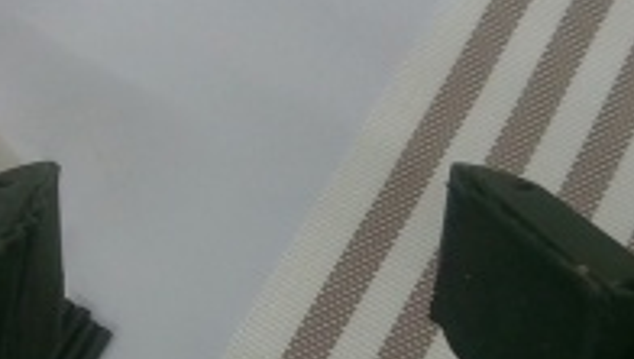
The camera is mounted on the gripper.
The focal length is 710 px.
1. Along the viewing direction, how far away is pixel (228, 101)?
234 millimetres
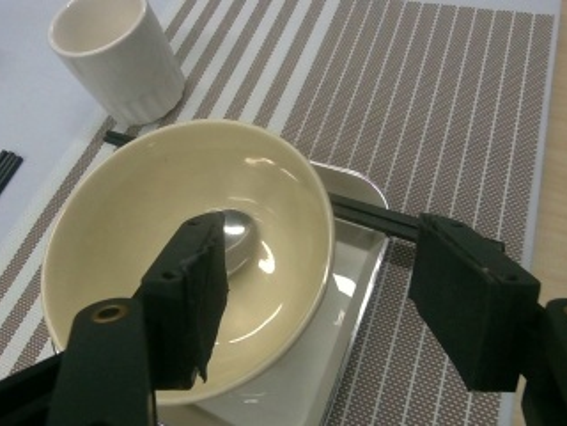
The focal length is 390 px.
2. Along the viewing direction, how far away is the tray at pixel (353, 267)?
210 millimetres
